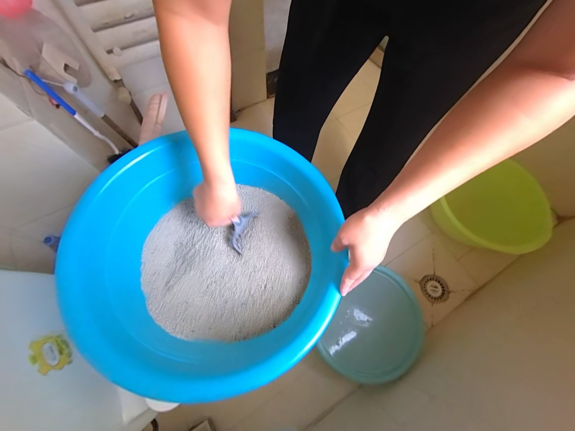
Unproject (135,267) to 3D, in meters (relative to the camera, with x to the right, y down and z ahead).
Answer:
(-0.309, 0.106, 0.493)

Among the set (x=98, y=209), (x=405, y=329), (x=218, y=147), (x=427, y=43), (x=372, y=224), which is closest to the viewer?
(x=372, y=224)

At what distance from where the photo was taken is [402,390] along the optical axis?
2.601 ft

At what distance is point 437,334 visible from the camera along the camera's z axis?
919 mm

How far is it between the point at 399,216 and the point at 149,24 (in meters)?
0.931

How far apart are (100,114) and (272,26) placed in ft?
4.320

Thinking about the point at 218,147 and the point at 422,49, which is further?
the point at 422,49

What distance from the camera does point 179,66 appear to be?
296 mm

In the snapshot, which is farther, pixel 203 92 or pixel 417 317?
pixel 417 317

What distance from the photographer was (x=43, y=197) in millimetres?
791

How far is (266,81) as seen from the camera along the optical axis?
1270 mm

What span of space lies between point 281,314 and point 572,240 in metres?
1.259

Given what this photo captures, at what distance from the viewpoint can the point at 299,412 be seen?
33.49 inches

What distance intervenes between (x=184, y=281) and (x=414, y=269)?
94.4 centimetres

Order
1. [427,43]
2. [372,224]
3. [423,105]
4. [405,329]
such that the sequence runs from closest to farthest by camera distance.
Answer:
1. [372,224]
2. [427,43]
3. [423,105]
4. [405,329]

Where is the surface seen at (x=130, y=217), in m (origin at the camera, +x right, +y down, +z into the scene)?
(-0.314, 0.005, 0.488)

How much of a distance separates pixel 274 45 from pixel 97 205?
1.614 metres

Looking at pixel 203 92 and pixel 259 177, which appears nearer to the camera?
pixel 203 92

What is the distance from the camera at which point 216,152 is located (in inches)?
14.40

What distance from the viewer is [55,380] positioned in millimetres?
432

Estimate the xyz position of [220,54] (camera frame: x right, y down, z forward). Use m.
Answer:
(-0.086, -0.207, 0.312)

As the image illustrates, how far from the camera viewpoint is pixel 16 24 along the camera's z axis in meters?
0.581

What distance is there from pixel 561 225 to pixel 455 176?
1323 millimetres
